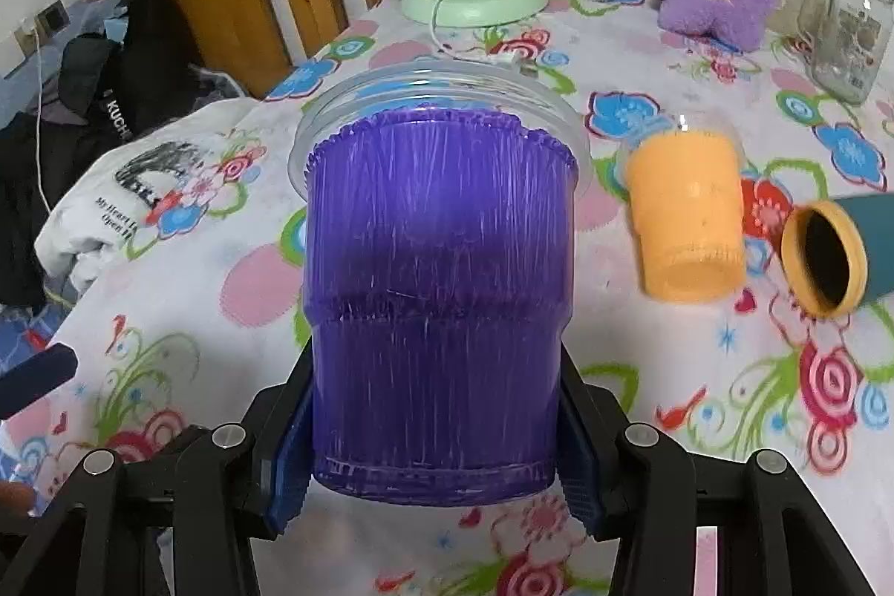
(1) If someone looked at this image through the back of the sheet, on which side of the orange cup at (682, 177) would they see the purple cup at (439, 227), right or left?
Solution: right
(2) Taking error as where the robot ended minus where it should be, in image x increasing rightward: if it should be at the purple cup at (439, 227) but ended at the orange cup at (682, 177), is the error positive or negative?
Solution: positive
